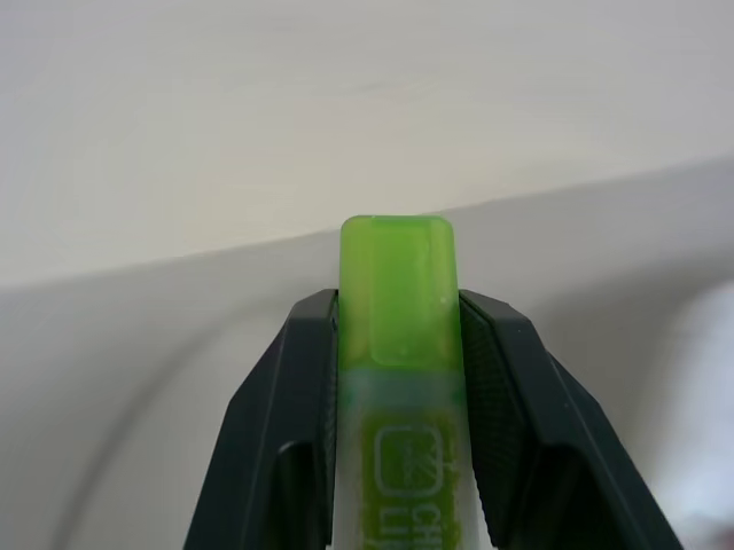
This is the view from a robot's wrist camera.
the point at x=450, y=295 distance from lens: 90 millimeters
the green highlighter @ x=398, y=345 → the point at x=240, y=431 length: 32 millimeters
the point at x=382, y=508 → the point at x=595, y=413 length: 36 millimeters
